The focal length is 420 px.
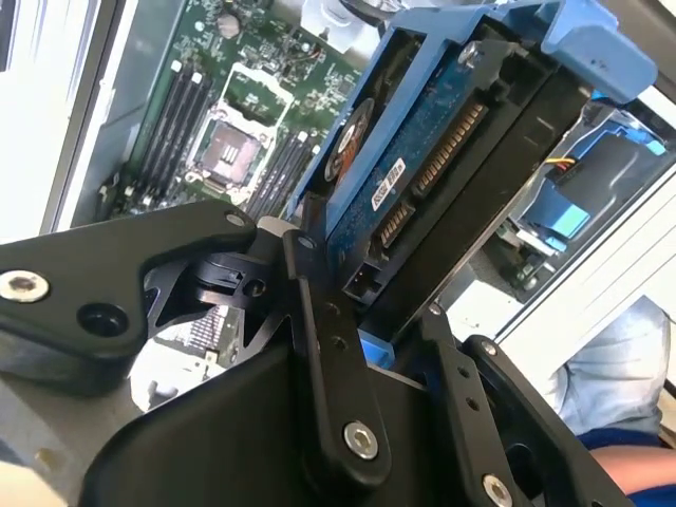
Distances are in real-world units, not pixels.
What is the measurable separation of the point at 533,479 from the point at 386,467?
46 millimetres

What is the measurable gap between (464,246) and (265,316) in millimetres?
54

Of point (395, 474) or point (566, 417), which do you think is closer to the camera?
point (395, 474)

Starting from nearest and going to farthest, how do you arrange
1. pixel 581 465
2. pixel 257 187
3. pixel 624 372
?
pixel 581 465, pixel 257 187, pixel 624 372

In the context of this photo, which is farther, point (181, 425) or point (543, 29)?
point (543, 29)

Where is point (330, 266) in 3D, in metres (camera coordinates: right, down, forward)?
(-0.002, 0.005, 0.124)

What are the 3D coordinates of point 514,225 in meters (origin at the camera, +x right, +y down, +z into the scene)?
(0.164, -0.024, 0.383)

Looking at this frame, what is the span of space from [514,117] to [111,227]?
8.7 cm

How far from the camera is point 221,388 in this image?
2.80 inches

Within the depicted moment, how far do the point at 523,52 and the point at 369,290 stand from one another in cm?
6.6

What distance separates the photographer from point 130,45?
0.29 meters

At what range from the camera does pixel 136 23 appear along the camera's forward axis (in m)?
0.28

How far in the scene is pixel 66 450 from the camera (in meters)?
0.06

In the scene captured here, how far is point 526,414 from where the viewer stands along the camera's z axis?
0.10 meters

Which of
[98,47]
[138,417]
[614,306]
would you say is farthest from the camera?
[614,306]

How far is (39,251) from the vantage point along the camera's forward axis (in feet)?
0.23

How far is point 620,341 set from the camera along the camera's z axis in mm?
935

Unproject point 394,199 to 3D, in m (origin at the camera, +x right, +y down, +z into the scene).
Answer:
(0.015, -0.013, 0.106)

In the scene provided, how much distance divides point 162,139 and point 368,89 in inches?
13.80

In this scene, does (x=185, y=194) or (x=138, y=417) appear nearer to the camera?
(x=138, y=417)

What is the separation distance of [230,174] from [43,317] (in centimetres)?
43.0

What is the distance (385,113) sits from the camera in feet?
0.43

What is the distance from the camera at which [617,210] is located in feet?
1.17
